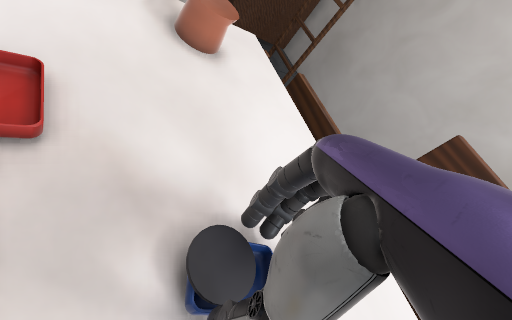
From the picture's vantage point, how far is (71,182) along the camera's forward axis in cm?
26.8

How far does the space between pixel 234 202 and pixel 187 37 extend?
393 millimetres

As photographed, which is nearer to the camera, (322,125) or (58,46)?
(58,46)

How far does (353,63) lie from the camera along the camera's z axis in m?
2.52

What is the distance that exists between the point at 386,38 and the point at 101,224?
8.882 ft

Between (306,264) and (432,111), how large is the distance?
2386 millimetres

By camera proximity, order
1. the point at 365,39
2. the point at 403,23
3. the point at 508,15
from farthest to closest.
the point at 365,39
the point at 403,23
the point at 508,15

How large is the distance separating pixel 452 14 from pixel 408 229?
260.0 centimetres

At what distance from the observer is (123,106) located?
36.4 centimetres

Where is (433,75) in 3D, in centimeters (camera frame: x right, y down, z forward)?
(142.6, -67.9, 200.8)

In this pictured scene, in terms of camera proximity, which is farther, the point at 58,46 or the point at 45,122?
the point at 58,46

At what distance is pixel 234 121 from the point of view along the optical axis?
1.626ft

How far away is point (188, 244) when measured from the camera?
30.2 centimetres

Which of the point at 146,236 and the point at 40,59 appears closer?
the point at 146,236

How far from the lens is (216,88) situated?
526mm

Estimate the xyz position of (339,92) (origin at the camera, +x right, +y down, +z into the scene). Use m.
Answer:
(0.881, -0.712, 2.638)

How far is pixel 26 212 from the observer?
0.23 metres

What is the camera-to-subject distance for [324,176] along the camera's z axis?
0.574 feet

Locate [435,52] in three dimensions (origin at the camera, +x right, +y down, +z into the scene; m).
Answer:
(1.437, -0.860, 2.001)

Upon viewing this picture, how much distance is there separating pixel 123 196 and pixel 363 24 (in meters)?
2.83

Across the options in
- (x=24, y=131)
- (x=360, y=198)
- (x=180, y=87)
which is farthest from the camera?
(x=180, y=87)

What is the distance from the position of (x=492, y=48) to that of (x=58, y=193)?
99.09 inches

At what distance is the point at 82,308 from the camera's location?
0.22 m
